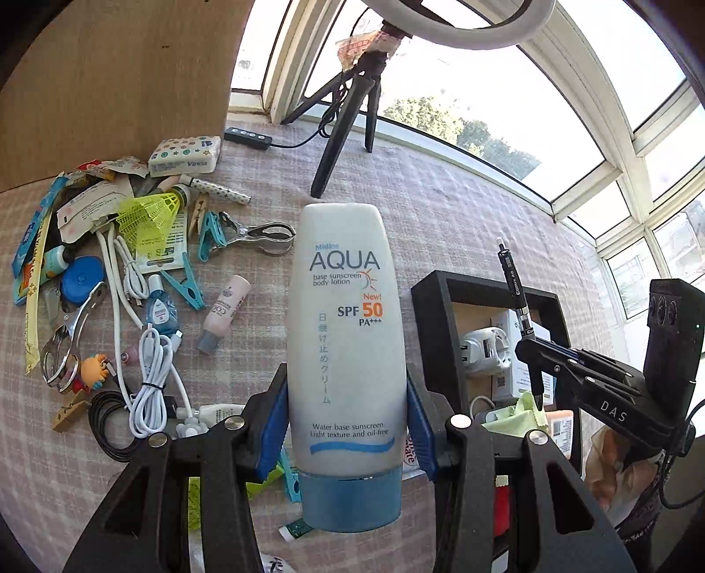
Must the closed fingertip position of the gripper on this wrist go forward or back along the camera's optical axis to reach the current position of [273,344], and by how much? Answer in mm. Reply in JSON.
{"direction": "forward", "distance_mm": 98}

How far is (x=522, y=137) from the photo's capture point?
46.2cm

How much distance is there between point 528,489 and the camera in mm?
47

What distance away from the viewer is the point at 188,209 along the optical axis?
0.772 feet

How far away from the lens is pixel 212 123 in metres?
0.228

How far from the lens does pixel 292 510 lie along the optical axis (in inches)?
6.86

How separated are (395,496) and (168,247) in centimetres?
26.0

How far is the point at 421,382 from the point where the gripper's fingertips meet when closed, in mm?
41

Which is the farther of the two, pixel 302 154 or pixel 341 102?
pixel 302 154

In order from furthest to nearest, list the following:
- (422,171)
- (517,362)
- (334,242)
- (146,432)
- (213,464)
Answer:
(422,171), (517,362), (146,432), (334,242), (213,464)

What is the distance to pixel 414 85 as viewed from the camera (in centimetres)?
36.0

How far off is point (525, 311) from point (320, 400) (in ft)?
0.572

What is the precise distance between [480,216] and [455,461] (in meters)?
0.492

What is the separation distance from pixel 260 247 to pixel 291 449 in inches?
7.49

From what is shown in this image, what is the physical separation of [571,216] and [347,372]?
3.902 ft

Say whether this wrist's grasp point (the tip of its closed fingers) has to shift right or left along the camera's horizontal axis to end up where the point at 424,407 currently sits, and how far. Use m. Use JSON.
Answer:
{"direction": "right", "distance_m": 0.027}

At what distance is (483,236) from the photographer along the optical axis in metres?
0.431

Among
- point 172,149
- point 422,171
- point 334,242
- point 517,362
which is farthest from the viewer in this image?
point 422,171

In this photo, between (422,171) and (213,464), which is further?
(422,171)

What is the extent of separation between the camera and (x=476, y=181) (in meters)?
0.516

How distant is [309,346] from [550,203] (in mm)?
992

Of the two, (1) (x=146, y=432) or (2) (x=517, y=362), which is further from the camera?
(2) (x=517, y=362)

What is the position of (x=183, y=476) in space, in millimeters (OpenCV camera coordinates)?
(-53, 56, 60)

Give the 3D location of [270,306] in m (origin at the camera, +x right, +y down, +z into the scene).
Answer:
(-0.071, 0.008, 0.239)

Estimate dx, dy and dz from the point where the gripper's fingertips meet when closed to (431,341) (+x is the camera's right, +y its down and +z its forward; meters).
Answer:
(0.086, 0.010, 0.140)

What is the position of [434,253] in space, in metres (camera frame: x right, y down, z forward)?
(0.117, -0.062, 0.354)

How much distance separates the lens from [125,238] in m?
0.187
